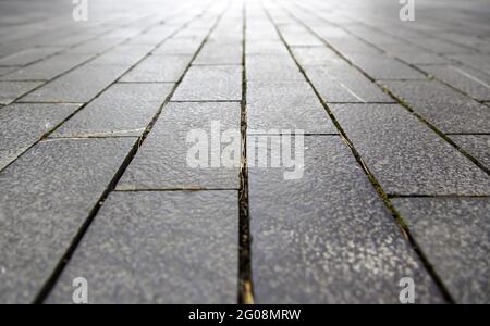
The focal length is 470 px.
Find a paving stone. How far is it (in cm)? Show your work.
Pixel: (328, 234)
Endpoints: (249, 171), (439, 301)
Size in pixels = √((439 − 249)² + (301 − 171)²) = 230 px
Real size ≈ 44.0 cm
Distance = focal length × real size / size in pixels = 470 × 44.0 / 230 = 89.9 cm
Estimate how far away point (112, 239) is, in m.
0.886
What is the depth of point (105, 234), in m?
0.899
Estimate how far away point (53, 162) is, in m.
1.174
